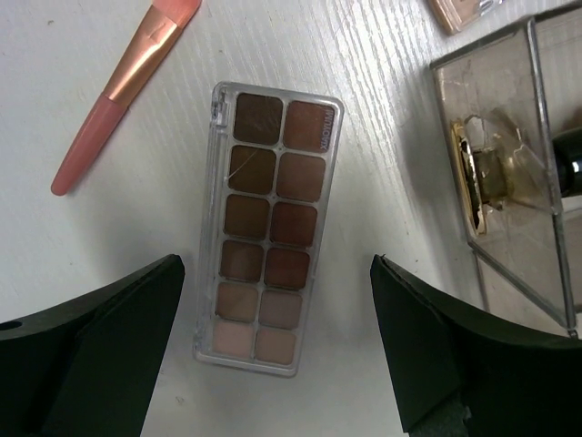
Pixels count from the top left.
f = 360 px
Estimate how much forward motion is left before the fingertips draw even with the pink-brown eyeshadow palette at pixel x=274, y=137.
~39 mm

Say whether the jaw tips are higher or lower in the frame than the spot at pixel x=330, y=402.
higher

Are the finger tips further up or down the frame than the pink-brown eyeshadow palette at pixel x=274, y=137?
down

